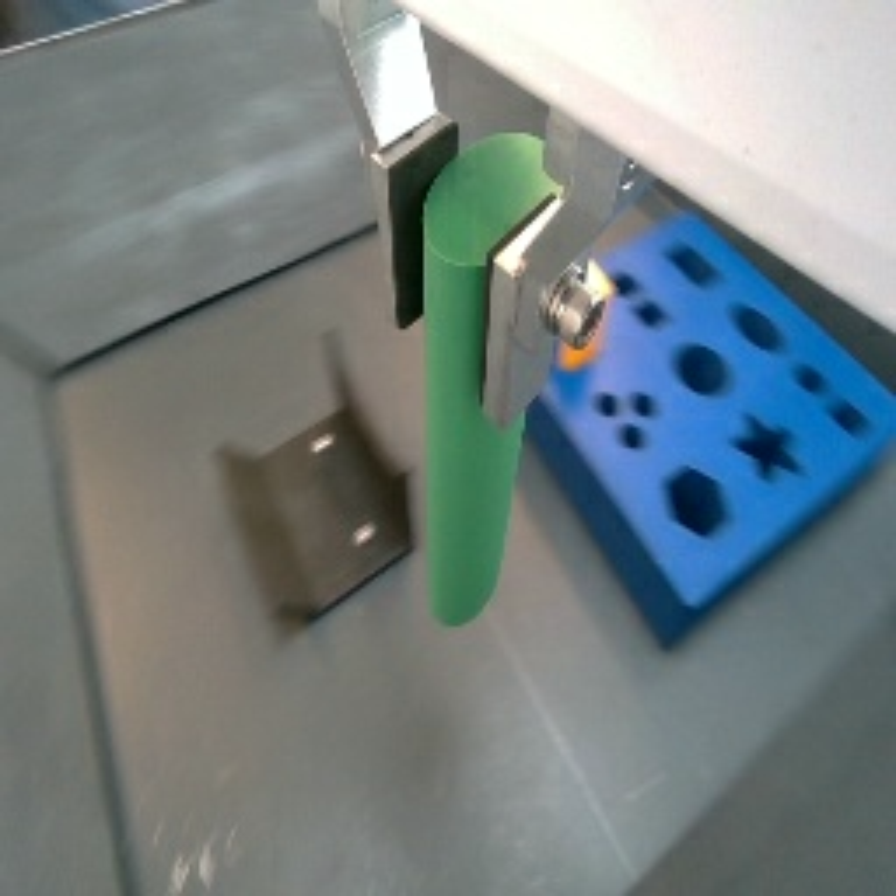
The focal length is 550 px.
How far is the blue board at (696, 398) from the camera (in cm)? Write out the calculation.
Actual size ≈ 23.0 cm
Edge pixels: (578, 504), (795, 311)
Size in pixels = √((795 − 578)² + (504 − 311)²) = 290 px
Distance from the camera = focal length × actual size / size in pixels = 550 × 23.0 / 290 = 43.6 cm
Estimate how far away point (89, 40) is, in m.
0.50
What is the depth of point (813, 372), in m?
0.43
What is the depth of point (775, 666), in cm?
36.7
